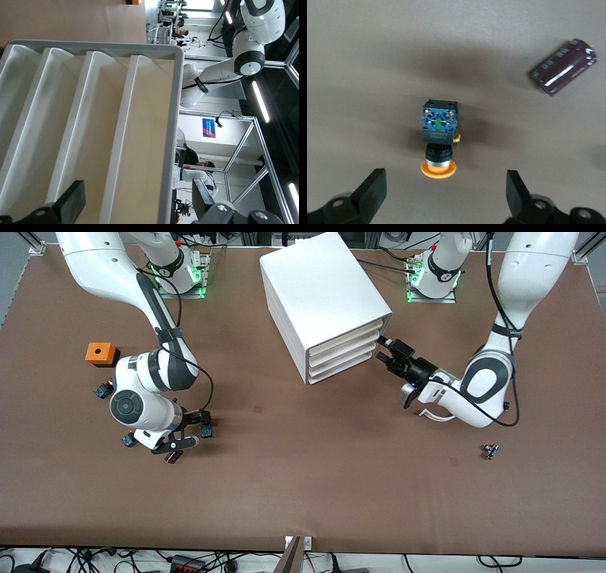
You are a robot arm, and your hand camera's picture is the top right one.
(1) the dark cylinder at (563, 67) how wide
Solution: It measures about 3.1 cm.
(2) Estimate the distance that separates the dark cylinder at (563, 67) and the yellow button at (438, 136).
Solution: About 13.6 cm.
(3) Quick one: depth of the dark cylinder at (563, 67)?
Solution: It's roughly 18.4 cm from the lens.
(4) the depth at the yellow button at (438, 136)?
Solution: The depth is 20.8 cm.
